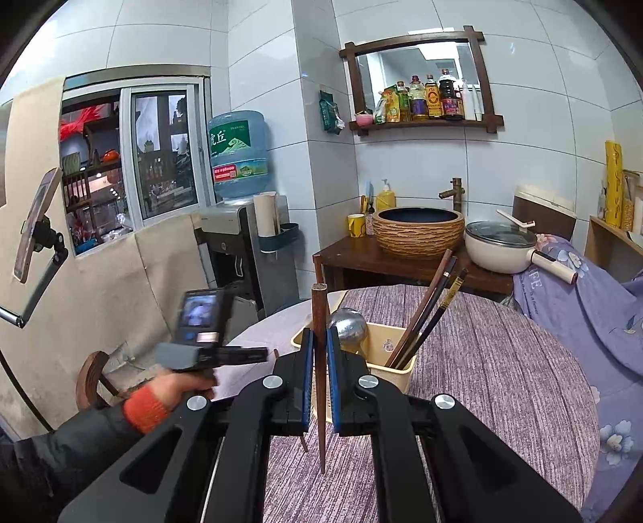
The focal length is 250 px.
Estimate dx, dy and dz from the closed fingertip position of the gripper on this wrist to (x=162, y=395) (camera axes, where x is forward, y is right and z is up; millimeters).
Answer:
(89, -186, -109)

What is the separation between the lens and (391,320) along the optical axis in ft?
1.752

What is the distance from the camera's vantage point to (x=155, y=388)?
0.222 meters

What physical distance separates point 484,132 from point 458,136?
13.1cm

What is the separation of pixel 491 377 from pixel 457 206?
2.771 ft

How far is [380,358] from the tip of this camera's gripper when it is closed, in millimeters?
201

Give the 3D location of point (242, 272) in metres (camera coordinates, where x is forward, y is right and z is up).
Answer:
(1.036, -0.342, -0.006)

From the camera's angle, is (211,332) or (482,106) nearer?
(211,332)

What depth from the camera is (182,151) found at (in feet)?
3.208

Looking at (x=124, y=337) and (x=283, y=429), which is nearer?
(x=283, y=429)

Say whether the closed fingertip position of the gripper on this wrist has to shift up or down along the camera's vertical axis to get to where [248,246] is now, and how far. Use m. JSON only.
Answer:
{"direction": "up", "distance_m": 0.133}

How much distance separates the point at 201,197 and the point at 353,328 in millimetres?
1111

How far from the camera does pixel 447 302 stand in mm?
202

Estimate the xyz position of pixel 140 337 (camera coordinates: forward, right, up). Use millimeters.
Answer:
(877, -823, -303)

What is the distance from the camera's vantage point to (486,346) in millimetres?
400

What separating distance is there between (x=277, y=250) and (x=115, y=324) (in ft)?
2.640

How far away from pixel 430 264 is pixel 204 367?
2.509 feet

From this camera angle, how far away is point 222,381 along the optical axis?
41.0 centimetres

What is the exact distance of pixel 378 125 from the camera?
1002 millimetres

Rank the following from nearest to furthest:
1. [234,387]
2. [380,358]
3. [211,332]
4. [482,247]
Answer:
[211,332]
[380,358]
[234,387]
[482,247]

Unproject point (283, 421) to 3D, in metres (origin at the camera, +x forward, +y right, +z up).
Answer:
(0.062, -0.011, -0.044)

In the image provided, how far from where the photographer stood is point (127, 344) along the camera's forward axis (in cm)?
81.6

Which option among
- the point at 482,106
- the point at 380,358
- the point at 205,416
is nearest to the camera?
the point at 205,416

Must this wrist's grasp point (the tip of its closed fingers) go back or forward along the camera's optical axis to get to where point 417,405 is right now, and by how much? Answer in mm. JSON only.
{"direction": "back", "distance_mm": 63}

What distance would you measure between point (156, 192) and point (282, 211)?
619 millimetres

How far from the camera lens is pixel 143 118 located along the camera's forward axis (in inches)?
29.16

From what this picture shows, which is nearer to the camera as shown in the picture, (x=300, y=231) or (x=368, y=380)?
(x=368, y=380)
